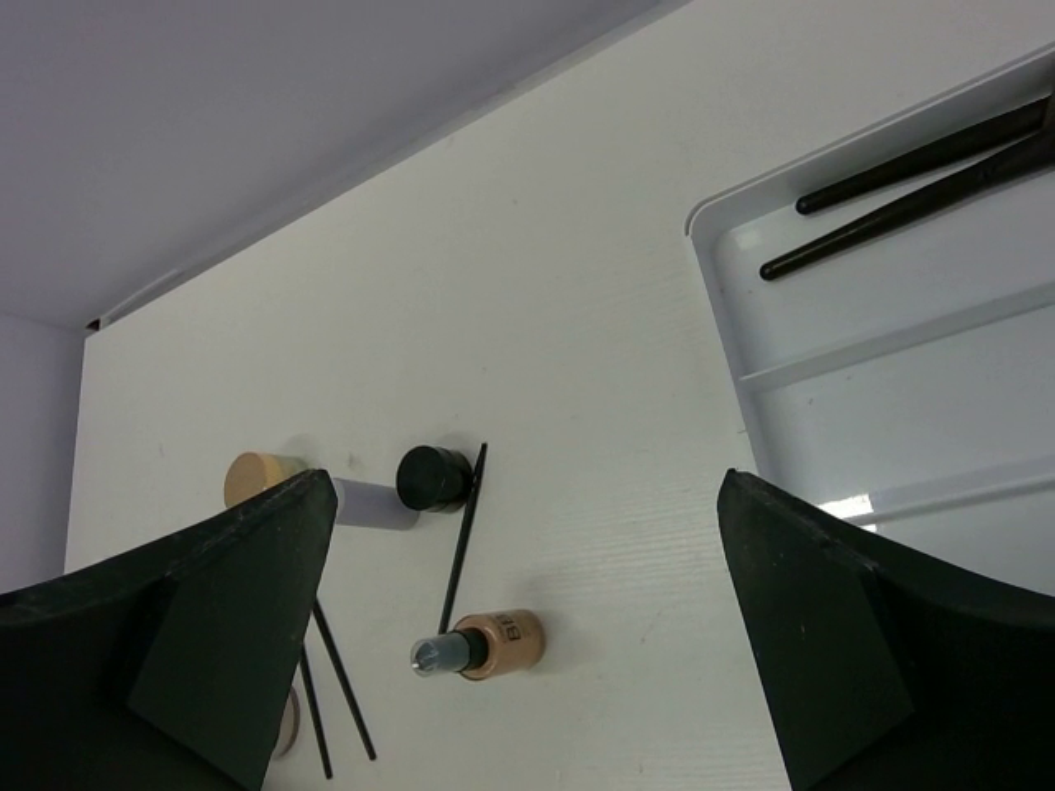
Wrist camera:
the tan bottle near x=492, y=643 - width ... 1.4 inches
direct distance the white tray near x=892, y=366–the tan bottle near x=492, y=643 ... 10.2 inches
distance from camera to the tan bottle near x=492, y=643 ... 14.3 inches
